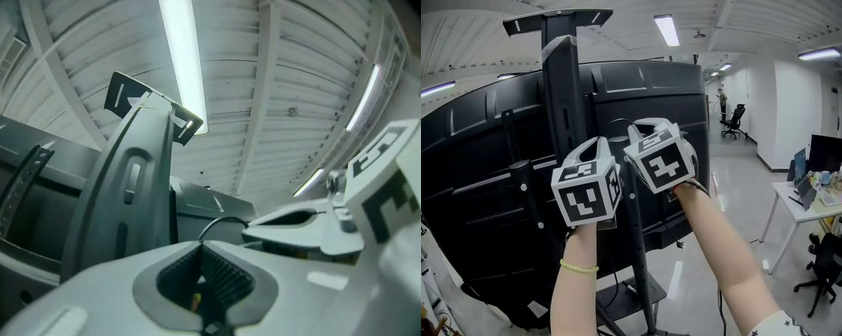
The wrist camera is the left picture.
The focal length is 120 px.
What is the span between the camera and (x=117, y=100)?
0.761ft

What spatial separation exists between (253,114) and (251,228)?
1.518 metres

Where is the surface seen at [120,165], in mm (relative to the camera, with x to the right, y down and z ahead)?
(-80, -4, 92)

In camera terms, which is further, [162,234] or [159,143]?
[159,143]

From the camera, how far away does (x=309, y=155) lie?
7.663 ft

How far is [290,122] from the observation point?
1.650m

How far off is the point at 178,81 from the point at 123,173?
92.1 centimetres

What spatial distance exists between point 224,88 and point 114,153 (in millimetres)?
1403

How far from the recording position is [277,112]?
1.499m

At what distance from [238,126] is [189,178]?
1243 mm

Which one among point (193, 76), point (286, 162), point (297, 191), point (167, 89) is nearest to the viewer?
point (193, 76)

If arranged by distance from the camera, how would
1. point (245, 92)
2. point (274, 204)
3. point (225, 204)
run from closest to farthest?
point (225, 204)
point (245, 92)
point (274, 204)

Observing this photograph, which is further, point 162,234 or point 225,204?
point 225,204

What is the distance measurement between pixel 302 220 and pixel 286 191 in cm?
393.5

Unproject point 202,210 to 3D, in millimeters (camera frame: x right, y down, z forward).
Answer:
(-17, 102, 275)

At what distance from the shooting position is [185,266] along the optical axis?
0.069 m

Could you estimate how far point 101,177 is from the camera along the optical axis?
0.074 metres

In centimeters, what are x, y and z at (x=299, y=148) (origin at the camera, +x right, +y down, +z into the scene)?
(173.0, -40.9, 210.6)

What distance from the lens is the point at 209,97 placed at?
1253 millimetres

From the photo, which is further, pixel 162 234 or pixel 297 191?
pixel 297 191

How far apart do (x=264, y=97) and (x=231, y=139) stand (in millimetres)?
709

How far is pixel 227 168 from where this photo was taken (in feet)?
7.143

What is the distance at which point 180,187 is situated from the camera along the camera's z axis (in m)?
0.291
